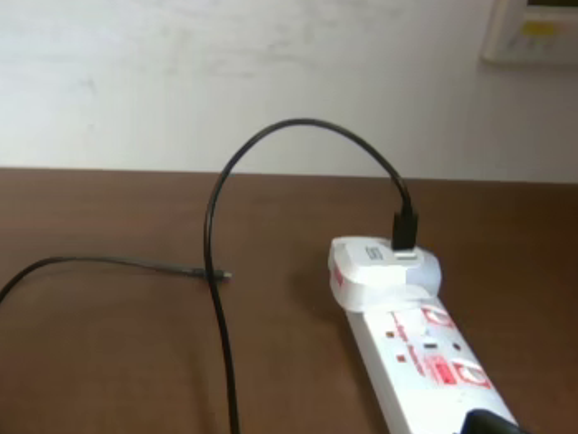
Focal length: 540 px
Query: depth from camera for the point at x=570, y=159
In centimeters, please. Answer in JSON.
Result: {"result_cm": 70.2}
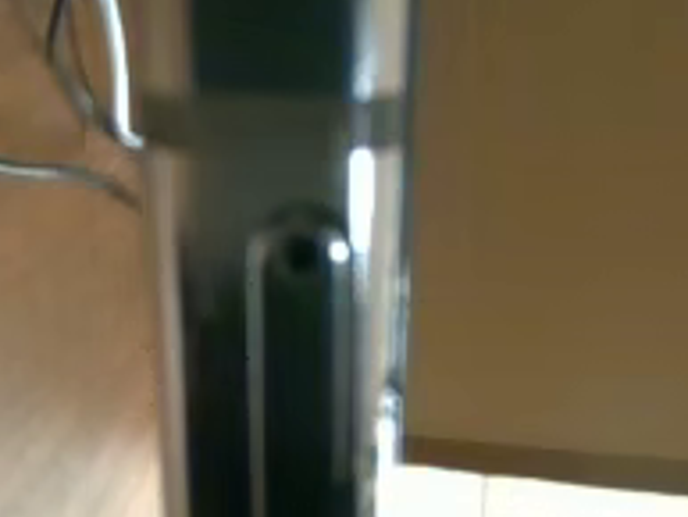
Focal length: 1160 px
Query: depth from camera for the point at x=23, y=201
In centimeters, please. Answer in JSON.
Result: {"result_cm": 47.1}
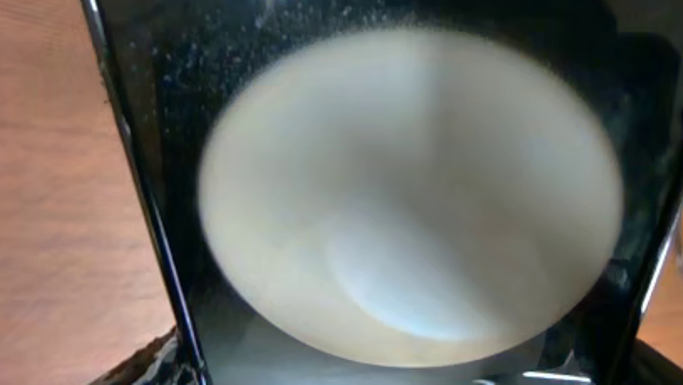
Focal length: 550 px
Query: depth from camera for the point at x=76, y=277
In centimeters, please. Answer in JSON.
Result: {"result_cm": 22.4}
